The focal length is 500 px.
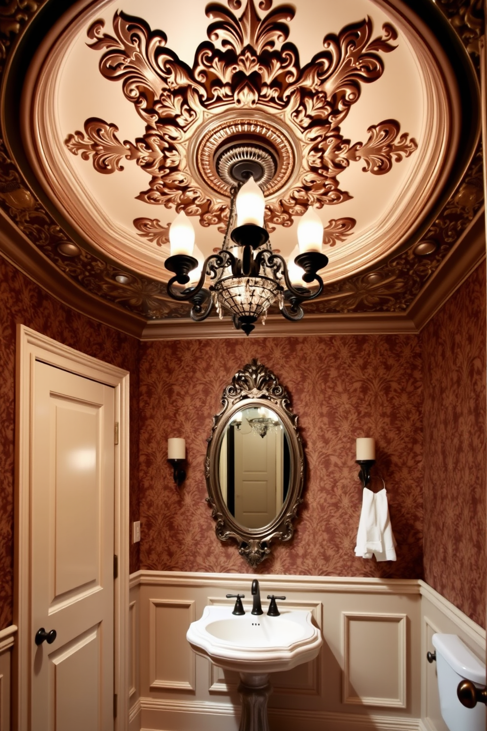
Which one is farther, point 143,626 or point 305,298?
point 143,626

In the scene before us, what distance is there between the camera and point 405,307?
2930mm

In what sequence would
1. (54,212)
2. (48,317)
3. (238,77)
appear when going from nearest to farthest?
(238,77) → (54,212) → (48,317)

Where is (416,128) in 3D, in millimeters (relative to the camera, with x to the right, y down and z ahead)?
(529, -724, 1533)

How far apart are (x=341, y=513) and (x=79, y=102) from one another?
8.24ft

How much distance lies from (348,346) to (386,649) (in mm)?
1775

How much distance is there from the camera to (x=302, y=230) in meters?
1.45

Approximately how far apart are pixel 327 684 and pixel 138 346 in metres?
2.32

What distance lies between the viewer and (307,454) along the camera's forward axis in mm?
3086

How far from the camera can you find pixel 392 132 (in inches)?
61.5

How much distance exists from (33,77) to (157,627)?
295 centimetres

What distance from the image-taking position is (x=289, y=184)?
1.84 m

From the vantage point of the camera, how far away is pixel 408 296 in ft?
9.04

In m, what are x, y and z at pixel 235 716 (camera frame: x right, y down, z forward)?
(-0.04, 2.06, 2.95)

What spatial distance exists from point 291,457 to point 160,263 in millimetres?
1407

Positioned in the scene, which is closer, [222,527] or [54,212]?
[54,212]

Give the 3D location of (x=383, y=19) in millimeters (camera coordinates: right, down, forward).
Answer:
(332, -819, 1188)

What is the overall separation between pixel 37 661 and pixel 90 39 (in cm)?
225

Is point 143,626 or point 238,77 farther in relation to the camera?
point 143,626

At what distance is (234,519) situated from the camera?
3.06 m

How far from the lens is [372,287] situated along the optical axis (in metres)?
2.62

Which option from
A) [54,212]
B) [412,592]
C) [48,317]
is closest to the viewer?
[54,212]

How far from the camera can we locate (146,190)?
1885mm
